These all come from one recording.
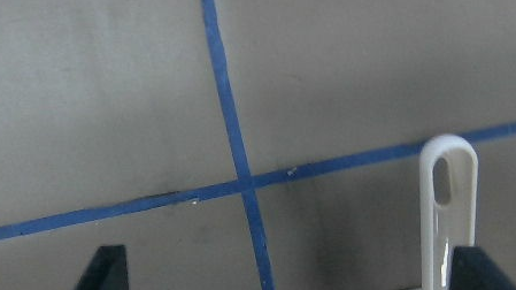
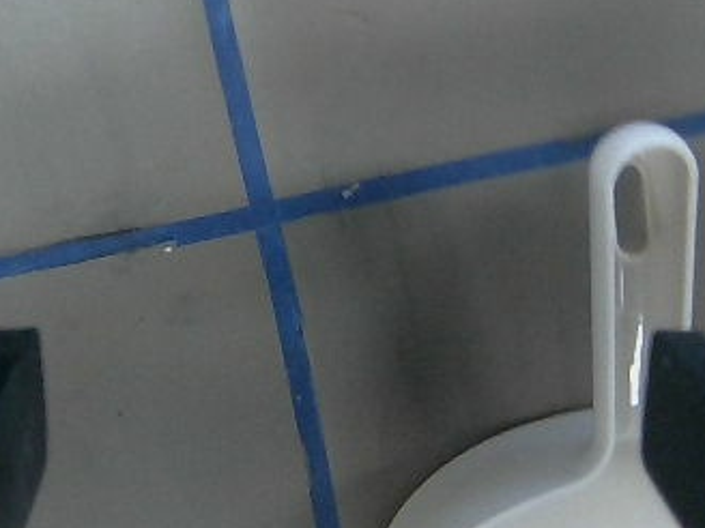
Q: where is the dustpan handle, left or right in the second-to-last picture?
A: right
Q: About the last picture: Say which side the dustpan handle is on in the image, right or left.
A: right
